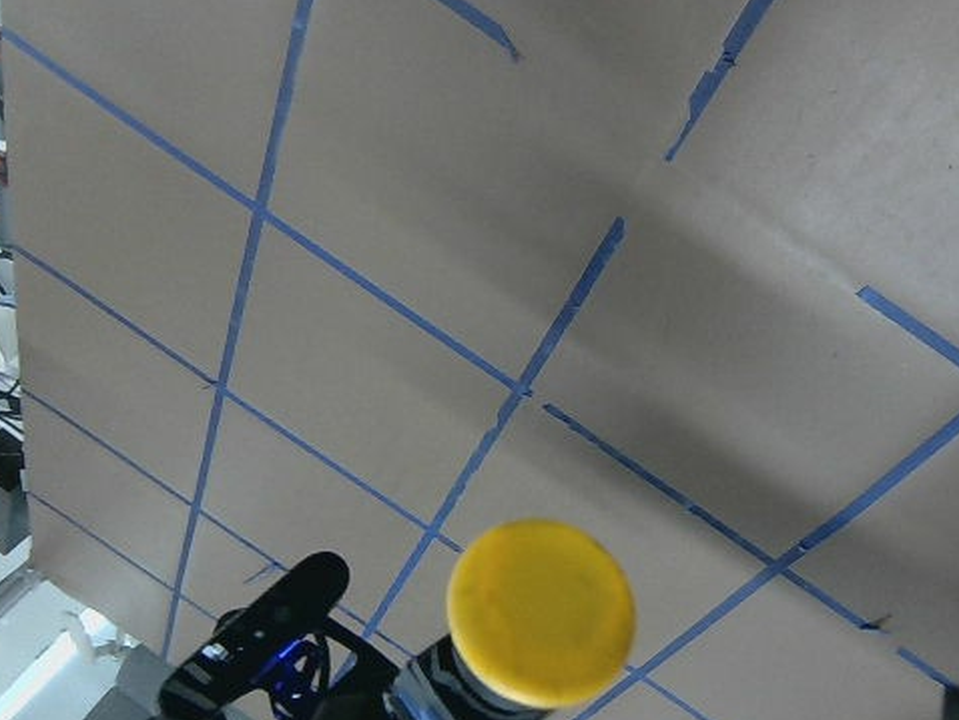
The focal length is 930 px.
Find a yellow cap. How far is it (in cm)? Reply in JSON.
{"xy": [542, 618], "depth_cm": 26.8}
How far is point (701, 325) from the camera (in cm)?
60.0
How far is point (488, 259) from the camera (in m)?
0.639
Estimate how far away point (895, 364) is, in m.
0.558
